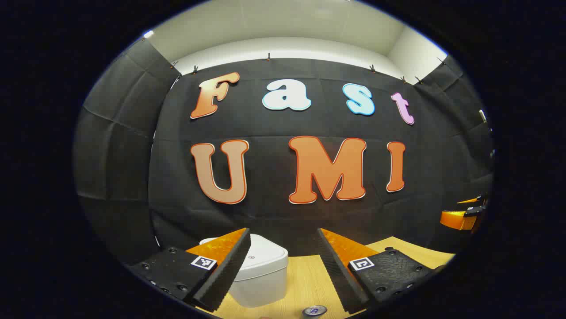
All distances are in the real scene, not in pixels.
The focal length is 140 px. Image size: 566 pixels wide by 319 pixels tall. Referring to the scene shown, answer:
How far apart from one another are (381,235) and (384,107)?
82.2 centimetres

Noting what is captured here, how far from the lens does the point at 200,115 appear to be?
602 mm

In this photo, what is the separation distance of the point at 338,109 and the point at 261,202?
1.935ft

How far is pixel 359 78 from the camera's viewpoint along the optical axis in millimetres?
567

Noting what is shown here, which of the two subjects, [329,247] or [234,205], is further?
[234,205]

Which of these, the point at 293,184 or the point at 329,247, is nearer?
the point at 329,247

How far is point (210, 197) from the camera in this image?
61.2 centimetres

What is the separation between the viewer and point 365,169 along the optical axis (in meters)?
0.573

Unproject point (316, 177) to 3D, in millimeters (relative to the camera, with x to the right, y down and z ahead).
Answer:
(140, 72, 575)

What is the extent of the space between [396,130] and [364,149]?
0.875 feet

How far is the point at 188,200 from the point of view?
60.7cm

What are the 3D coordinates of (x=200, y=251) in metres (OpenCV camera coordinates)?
(-0.062, 0.077, 0.073)

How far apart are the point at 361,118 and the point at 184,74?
3.800 feet

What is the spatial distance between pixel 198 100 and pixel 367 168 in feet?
3.107

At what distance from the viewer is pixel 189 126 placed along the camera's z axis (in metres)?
0.610

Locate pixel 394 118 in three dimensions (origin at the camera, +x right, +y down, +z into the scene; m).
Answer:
(0.597, -0.270, 0.552)

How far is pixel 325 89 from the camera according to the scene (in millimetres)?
579

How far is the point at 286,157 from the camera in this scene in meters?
0.584

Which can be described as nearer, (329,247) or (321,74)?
(329,247)

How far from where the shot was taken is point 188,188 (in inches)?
24.08

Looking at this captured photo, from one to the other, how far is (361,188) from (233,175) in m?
0.587
